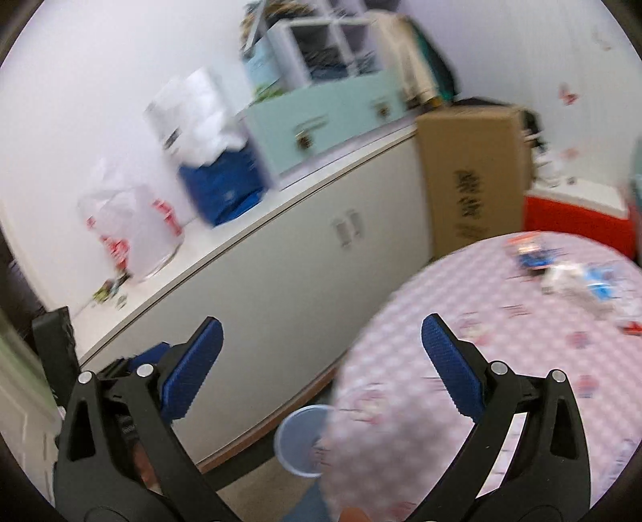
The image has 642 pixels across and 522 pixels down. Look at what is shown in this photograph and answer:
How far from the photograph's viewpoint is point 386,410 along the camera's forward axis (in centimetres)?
22.0

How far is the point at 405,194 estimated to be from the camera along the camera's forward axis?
1001 millimetres

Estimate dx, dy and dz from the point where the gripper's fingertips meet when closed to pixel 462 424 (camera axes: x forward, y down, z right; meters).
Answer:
(0.043, 0.142, 0.140)

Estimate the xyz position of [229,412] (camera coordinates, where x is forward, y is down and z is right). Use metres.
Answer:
(0.714, 0.609, -0.344)

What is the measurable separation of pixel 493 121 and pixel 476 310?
0.737 meters

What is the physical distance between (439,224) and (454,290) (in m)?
0.902

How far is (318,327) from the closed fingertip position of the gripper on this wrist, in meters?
0.786

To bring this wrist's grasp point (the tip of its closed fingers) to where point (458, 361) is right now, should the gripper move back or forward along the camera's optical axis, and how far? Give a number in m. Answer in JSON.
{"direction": "back", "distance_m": 0.055}

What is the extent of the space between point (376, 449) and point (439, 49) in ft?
5.613

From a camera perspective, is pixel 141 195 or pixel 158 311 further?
pixel 141 195

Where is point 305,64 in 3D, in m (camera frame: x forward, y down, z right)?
(0.700, -0.646, -0.059)

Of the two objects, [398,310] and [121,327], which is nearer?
[398,310]

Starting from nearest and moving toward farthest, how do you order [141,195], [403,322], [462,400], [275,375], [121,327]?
1. [462,400]
2. [403,322]
3. [121,327]
4. [141,195]
5. [275,375]

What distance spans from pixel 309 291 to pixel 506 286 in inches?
24.18

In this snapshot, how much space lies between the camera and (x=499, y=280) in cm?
29.6

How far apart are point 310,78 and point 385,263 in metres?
0.790

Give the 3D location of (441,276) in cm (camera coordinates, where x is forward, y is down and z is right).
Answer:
(35.4, 4.5, 18.4)

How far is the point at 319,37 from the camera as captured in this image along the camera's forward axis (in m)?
0.762

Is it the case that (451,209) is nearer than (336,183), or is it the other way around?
(336,183)

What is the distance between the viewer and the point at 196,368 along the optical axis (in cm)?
7.9

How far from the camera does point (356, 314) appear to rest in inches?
38.93

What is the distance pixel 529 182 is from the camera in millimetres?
905

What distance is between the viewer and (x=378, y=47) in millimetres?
858

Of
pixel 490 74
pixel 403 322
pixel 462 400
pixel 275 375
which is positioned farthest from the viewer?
pixel 490 74

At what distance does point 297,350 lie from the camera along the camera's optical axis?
33.06 inches

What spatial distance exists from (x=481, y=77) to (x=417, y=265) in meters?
1.188

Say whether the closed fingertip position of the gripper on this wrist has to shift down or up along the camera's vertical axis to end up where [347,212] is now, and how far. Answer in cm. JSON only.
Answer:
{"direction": "up", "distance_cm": 15.2}
